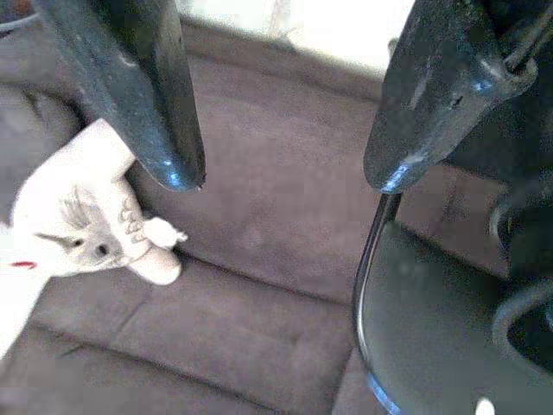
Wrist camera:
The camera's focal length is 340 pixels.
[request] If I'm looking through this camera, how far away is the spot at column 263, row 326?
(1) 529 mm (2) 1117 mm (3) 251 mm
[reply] 1
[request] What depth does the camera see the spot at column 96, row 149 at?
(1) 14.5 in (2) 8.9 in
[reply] 1
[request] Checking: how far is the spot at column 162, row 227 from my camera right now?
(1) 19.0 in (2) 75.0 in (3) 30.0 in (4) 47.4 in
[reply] 1
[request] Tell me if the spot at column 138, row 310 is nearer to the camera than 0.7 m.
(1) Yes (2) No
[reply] 1
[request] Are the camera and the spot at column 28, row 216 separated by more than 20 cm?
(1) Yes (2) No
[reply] 1
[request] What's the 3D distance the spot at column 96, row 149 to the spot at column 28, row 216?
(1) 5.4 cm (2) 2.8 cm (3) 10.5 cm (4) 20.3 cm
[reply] 3
